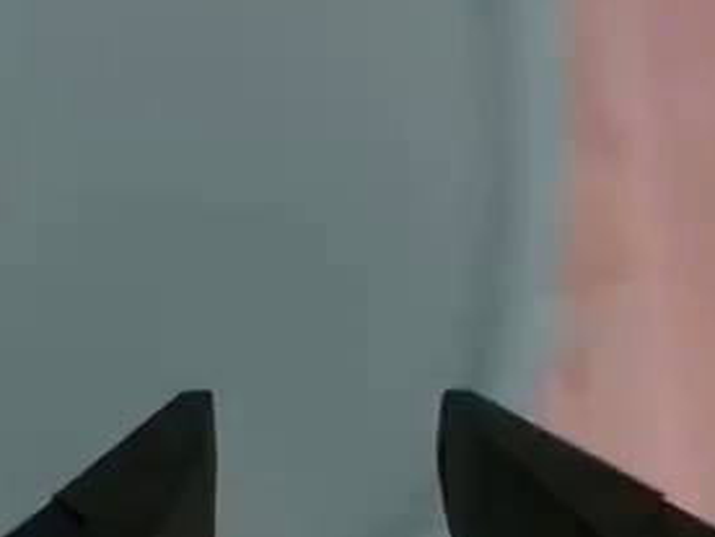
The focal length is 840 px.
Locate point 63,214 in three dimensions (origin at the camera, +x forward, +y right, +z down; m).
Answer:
(0.203, -0.074, -0.014)

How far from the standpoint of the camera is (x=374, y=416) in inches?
9.34

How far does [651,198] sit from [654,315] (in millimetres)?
37

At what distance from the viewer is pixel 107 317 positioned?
207 mm

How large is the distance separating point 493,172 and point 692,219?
0.246ft

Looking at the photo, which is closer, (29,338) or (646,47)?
(29,338)

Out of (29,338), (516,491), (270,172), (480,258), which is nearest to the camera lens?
(516,491)

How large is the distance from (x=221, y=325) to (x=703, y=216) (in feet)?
0.54

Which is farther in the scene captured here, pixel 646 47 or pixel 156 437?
pixel 646 47

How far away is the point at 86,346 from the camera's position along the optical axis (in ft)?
0.67

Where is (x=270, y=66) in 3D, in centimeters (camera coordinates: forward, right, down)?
(22.6, -2.4, -5.4)

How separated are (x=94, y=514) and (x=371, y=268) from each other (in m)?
0.17

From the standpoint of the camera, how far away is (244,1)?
22.3 cm

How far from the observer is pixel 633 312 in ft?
0.90

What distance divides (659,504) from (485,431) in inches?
0.76

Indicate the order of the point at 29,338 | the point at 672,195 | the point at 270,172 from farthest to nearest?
the point at 672,195 > the point at 270,172 > the point at 29,338

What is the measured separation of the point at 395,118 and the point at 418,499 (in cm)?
10.8

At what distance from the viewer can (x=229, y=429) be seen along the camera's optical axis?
8.66 inches

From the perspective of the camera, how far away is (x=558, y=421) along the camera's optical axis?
0.26 meters

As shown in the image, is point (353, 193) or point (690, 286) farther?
point (690, 286)

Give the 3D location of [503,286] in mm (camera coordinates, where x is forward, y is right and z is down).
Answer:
(255, 42, 5)

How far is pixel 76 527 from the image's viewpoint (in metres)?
0.06

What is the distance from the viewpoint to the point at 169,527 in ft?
0.23
